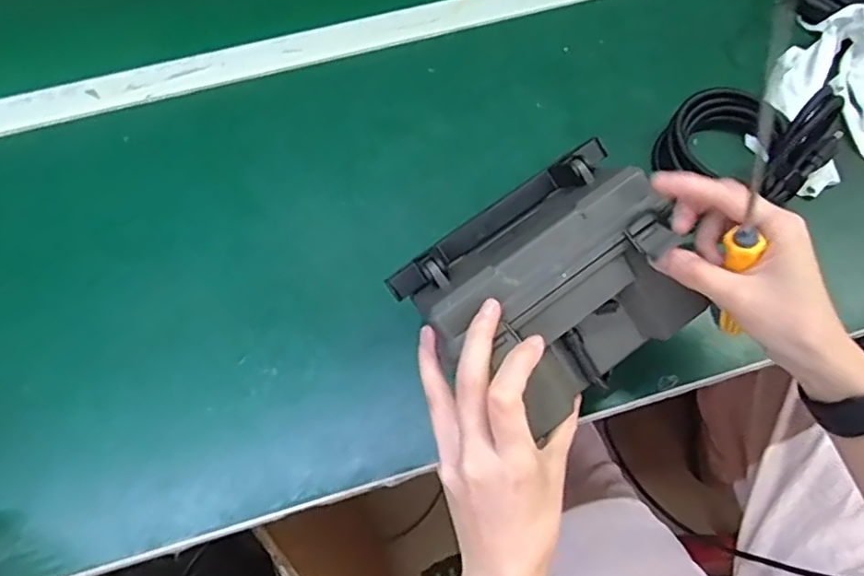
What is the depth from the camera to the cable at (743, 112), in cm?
53.5
